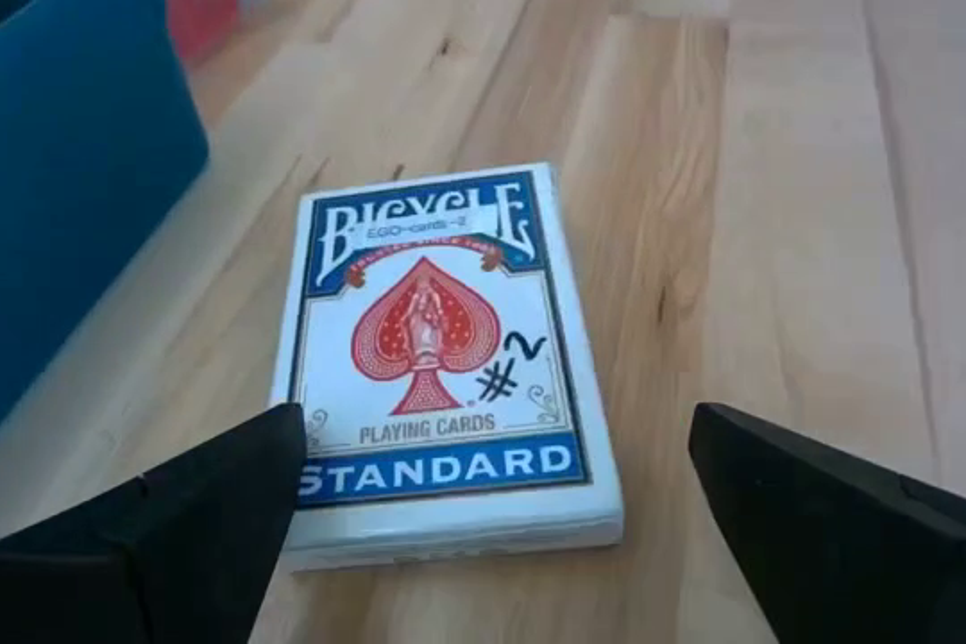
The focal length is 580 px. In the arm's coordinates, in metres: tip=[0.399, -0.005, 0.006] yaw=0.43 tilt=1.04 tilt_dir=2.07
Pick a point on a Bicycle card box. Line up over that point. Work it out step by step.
Bicycle card box: at (437, 358)
Where the gripper would land: (508, 428)
Error right in the picture ≈ -0.013 m
Error up in the picture ≈ 0.013 m
Picture right, in the arm's axes = (cos(yaw), sin(yaw)) = (cos(0.43), sin(0.43)) = (0.909, 0.417)
Picture up, in the arm's axes = (-sin(yaw), cos(yaw)) = (-0.417, 0.909)
Move = error right × picture right + error up × picture up = -0.013 × (0.909, 0.417) + 0.013 × (-0.417, 0.909) = (-0.017, 0.006) m
Goal = tip + move = (0.399, -0.005) + (-0.017, 0.006) = (0.382, 0.001) m
Distance to move = √((-0.017)² + 0.006²) = 0.018 m
Lined up to begin with (within 0.02 m)? 0.018 < 0.02, so yes
